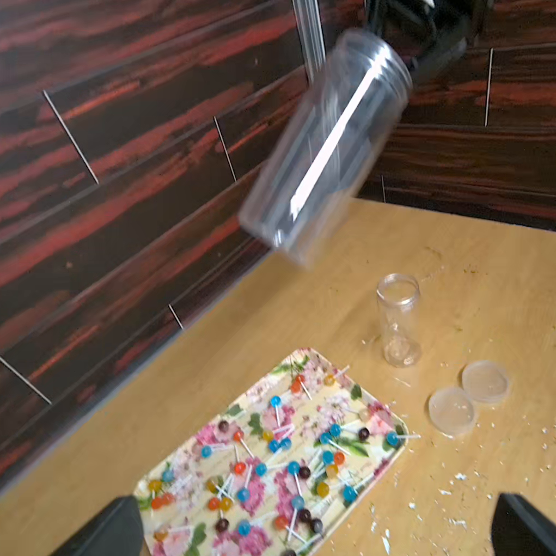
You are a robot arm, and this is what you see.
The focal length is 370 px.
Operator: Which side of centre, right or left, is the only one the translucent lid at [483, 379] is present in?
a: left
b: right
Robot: b: right
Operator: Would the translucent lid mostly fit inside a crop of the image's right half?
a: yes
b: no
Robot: a: yes
